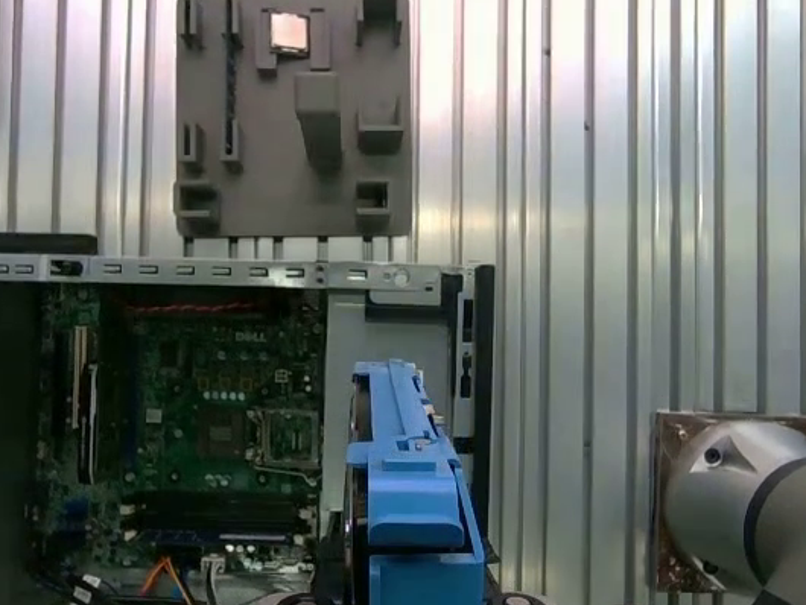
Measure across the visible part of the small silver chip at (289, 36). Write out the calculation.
Real size: about 3.5 cm
Edge pixels: (289, 14), (289, 53)
Size in pixels = 53 - 14 = 39 px
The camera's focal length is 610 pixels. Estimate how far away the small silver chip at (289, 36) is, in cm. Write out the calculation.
Depth = focal length * real size / size in pixels = 610 * 3.5 / 39 = 54.7 cm
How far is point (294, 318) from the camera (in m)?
0.517
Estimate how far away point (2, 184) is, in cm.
53.8
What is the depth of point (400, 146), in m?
0.534
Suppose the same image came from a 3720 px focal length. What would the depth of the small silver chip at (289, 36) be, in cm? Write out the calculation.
Depth = focal length * real size / size in pixels = 3720 * 3.5 / 39 = 333.8 cm
